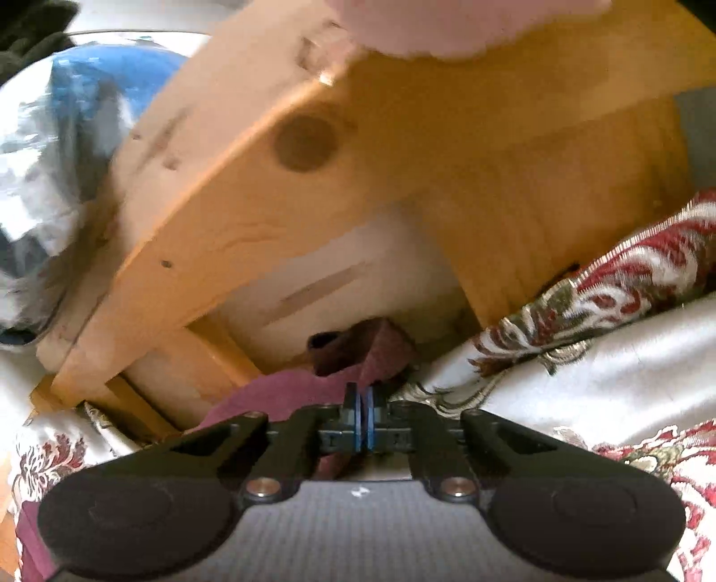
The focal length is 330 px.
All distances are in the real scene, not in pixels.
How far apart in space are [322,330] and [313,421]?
79 millimetres

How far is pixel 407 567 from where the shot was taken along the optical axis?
0.119ft

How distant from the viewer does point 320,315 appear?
0.530 feet

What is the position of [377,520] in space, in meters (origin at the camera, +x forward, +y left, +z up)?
(0.047, -0.002, -0.034)

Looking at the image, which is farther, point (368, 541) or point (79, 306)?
point (79, 306)

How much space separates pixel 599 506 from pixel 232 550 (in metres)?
0.061

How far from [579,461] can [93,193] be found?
22.5 centimetres

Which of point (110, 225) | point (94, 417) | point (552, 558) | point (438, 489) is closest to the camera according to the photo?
point (552, 558)

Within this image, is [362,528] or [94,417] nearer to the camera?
[362,528]

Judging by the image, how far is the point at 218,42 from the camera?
0.086m

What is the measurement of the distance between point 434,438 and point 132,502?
0.225 feet

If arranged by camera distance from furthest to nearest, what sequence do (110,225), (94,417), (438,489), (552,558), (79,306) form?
(94,417), (79,306), (110,225), (438,489), (552,558)

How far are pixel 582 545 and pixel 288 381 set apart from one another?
0.144m

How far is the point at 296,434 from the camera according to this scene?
7.9 cm

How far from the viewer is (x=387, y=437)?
9.1cm

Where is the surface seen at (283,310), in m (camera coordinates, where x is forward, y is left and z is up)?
(0.162, 0.039, 0.001)

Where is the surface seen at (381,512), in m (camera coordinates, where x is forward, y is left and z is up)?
(0.049, -0.003, -0.034)

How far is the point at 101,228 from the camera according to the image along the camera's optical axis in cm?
13.6

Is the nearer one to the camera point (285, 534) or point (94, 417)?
point (285, 534)

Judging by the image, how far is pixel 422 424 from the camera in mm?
86

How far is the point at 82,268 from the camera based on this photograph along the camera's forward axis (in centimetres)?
15.2

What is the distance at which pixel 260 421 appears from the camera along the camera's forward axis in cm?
8.4
